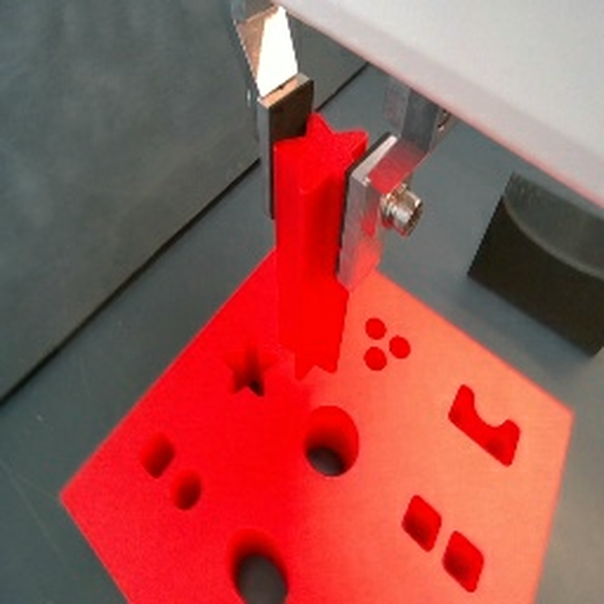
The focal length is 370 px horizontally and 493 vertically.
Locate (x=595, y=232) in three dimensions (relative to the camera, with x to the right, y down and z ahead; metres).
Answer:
(0.301, -0.054, 0.366)

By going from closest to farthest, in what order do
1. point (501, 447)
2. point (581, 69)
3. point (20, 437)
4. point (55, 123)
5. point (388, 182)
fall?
point (581, 69) < point (388, 182) < point (501, 447) < point (20, 437) < point (55, 123)

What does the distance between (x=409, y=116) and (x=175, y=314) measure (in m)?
0.271

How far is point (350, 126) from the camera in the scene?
487mm

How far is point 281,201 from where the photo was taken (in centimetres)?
13.9

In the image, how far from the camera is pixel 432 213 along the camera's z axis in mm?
411

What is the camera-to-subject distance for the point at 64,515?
0.250 m

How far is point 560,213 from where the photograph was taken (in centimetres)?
37.7

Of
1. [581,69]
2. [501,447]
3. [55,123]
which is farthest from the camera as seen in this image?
[55,123]

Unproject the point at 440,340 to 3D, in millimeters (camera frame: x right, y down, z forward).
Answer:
(106, 20, 269)

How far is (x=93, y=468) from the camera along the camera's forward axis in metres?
0.217

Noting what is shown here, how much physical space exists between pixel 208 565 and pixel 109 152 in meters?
0.277

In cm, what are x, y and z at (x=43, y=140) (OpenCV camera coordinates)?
(-20.8, -10.2, 30.2)

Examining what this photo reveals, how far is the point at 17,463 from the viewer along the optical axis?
26.6 cm

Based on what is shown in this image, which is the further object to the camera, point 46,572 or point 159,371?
point 159,371

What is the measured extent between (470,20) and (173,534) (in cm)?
21.5

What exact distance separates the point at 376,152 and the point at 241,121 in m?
0.335

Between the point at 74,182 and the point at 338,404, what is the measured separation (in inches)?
10.37

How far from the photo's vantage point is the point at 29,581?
0.232 meters

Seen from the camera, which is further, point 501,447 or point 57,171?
point 57,171

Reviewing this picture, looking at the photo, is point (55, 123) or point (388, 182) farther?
point (55, 123)

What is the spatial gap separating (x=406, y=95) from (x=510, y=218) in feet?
0.864

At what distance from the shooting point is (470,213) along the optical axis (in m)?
0.413
